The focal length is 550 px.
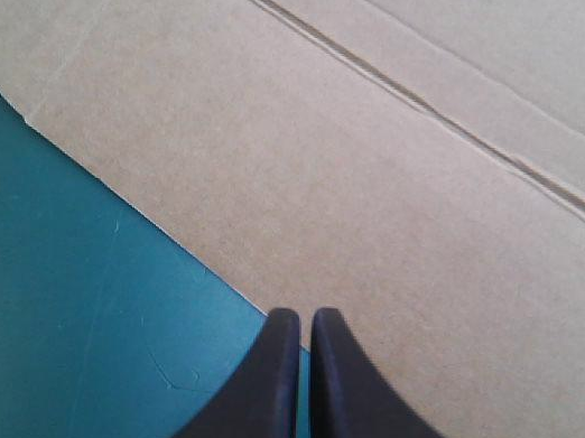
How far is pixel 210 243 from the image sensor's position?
0.726 ft

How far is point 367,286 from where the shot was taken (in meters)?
0.21

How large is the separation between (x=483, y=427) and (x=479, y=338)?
3.0 cm

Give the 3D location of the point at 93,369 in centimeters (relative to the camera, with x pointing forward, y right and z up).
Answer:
(21.0, -7.4, -5.6)

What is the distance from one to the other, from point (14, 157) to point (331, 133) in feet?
0.43

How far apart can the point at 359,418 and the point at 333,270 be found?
5.45 inches

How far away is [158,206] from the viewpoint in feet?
0.74

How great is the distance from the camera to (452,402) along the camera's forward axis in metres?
0.20

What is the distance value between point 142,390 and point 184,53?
0.14 metres

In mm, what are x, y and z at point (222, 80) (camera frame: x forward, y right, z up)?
(240, -30, 61)

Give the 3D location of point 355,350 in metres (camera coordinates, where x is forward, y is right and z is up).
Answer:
(0.099, 0.011, -0.023)

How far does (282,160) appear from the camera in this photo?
0.23m

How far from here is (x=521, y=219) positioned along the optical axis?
21.7cm

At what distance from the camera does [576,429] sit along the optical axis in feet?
0.65

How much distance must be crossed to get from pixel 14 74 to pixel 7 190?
5.4 cm

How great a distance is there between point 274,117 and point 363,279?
7.8 cm

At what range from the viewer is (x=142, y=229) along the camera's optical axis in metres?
0.22

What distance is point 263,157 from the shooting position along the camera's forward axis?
230 millimetres
